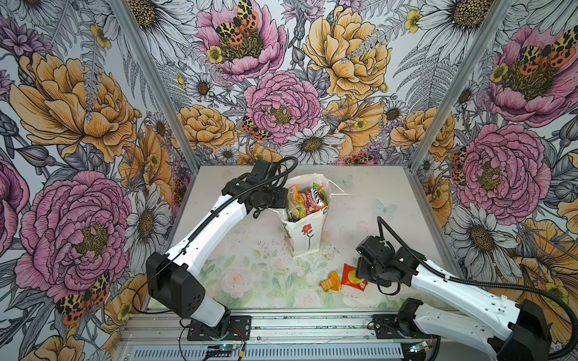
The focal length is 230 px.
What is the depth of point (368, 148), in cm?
119.6
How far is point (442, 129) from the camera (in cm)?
104.5
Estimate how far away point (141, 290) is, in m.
0.406
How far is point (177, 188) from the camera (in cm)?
108.8
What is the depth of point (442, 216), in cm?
105.6
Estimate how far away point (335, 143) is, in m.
1.167
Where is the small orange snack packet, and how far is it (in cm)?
(334, 283), 83.7 cm
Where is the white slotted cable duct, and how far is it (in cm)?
(388, 351), 72.3 cm
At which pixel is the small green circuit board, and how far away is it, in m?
(415, 348), 0.729 m
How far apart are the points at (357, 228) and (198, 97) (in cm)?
88.1
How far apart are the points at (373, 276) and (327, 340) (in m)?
0.266
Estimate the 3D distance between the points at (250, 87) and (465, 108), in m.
0.865
